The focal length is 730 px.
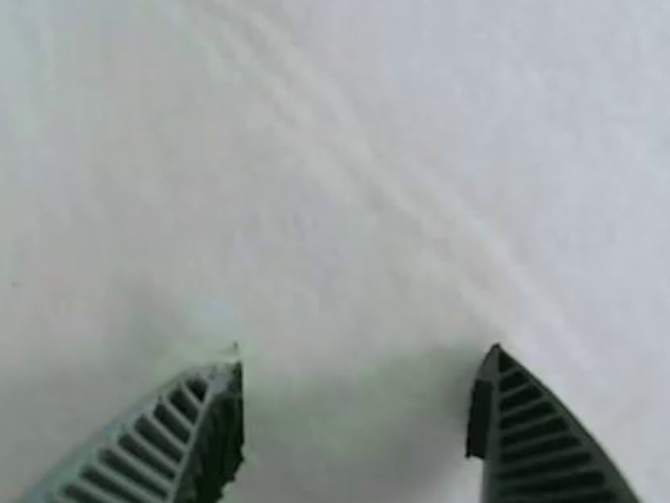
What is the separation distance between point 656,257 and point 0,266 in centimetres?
12.0

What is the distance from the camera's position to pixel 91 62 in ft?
0.45

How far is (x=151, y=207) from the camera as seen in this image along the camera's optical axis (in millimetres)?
135

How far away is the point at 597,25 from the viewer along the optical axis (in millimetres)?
135

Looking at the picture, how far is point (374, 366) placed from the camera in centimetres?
13.5

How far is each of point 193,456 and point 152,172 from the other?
5.8 cm

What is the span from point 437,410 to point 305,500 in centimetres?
3.0

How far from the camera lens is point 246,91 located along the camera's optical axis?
0.14 meters

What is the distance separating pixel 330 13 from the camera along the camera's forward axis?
0.14 meters

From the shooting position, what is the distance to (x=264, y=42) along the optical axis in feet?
0.44

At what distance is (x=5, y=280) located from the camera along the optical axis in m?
0.14

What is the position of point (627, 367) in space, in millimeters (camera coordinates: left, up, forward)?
(-51, -21, 133)

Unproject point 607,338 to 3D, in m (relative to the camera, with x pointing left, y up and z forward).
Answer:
(-0.048, -0.015, 0.133)

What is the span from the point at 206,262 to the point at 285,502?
47 mm

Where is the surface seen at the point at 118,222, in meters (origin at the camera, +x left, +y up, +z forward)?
(0.041, 0.005, 0.135)

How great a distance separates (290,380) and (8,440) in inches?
2.19

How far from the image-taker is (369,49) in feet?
0.44

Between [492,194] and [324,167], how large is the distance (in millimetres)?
31
